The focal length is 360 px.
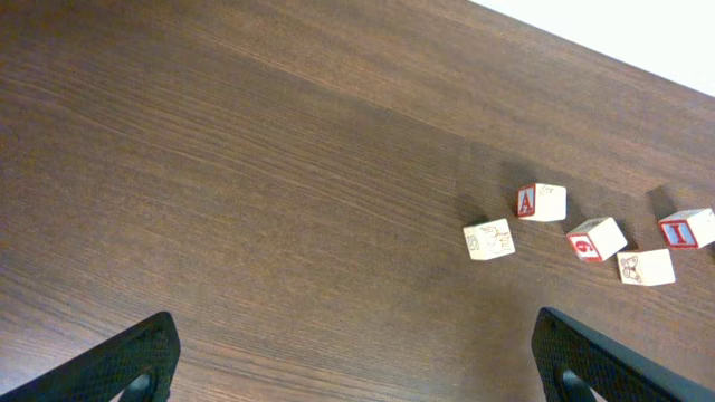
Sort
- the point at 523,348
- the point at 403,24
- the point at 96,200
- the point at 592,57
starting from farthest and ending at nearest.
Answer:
the point at 592,57 > the point at 403,24 > the point at 523,348 > the point at 96,200

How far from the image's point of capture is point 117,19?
328 mm

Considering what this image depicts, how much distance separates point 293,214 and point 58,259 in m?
0.192

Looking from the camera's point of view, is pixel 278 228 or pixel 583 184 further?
pixel 583 184

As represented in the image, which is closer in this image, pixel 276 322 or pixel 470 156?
pixel 276 322

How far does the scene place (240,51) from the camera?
340 millimetres

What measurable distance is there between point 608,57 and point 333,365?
434 mm

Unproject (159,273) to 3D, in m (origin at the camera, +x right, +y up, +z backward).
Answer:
(-0.167, -0.060, -0.302)

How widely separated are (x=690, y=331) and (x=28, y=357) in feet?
1.970

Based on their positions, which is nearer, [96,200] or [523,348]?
[96,200]

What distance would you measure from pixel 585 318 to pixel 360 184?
10.08 inches

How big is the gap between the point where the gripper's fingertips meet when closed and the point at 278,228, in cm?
23.7

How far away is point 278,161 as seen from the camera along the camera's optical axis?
33.0cm

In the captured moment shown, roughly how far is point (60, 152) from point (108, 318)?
0.147 meters

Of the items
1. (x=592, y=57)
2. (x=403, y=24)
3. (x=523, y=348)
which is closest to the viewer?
(x=523, y=348)

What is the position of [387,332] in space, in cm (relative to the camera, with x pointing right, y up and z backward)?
(2.5, -11.6, -32.2)

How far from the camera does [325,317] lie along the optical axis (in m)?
0.316

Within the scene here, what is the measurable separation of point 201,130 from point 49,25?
16.3 cm

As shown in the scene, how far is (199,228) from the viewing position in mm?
312

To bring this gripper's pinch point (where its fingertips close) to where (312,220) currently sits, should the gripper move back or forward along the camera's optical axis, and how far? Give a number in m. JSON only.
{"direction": "forward", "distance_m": 0.232}

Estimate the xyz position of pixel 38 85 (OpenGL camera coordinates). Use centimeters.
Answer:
(-27.7, 10.1, -31.1)

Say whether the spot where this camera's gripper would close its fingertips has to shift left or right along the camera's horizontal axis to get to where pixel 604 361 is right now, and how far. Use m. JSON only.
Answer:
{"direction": "right", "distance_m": 0.048}

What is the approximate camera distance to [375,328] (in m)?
0.321

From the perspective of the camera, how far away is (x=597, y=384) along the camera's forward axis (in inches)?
2.78

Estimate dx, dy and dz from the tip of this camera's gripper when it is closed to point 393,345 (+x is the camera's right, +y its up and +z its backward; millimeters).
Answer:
(32, -94, -226)

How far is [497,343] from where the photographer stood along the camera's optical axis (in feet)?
1.097

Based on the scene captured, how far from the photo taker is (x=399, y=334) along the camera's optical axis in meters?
0.323
